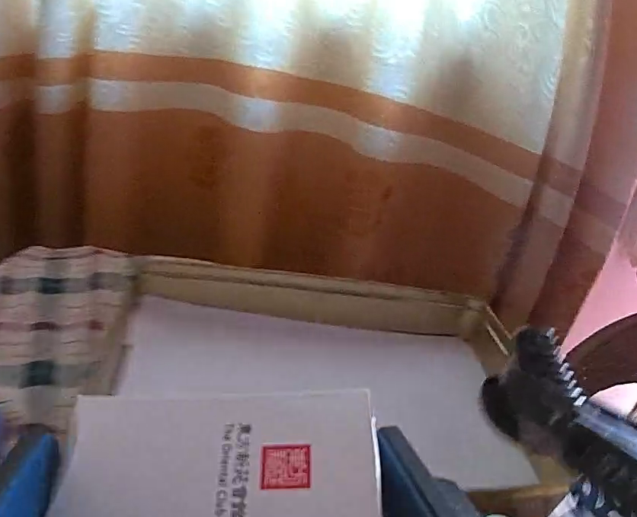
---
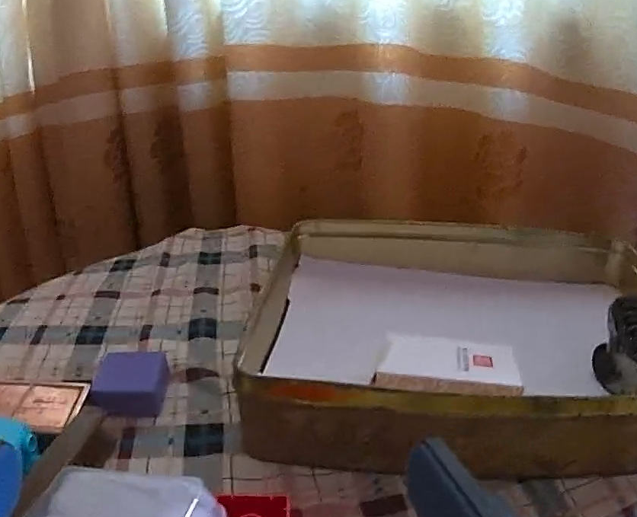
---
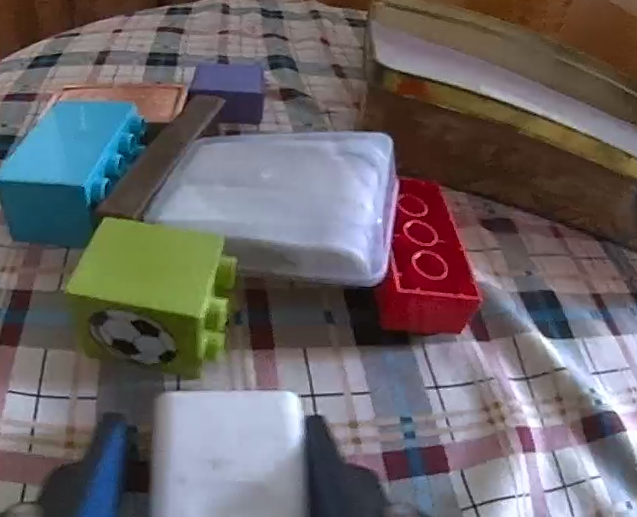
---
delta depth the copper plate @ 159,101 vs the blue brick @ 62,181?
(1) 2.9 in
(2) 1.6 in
1
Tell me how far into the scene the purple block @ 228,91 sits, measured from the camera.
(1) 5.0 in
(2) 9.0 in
2
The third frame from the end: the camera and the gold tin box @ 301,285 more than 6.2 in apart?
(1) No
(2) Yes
2
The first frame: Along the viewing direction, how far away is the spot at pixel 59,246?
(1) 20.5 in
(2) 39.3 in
1
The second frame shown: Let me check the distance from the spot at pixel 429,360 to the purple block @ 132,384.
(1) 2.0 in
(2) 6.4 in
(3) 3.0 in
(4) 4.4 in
2
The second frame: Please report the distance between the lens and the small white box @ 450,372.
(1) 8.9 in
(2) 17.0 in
1
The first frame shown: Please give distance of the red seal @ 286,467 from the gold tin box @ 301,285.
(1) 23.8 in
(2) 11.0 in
2
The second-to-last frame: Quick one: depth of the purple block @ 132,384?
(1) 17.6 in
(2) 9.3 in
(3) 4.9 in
2
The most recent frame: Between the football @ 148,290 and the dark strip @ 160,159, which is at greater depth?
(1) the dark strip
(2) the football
1
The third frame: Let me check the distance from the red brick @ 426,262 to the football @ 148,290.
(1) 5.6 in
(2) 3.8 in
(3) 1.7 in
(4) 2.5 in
2
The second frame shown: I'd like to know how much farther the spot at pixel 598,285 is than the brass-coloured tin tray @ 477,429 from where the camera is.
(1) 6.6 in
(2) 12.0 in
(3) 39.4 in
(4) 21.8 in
1
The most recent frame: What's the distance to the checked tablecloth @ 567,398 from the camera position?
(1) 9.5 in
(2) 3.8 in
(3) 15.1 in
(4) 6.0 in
4
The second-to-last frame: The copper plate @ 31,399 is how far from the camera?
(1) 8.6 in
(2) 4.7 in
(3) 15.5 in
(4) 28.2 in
1
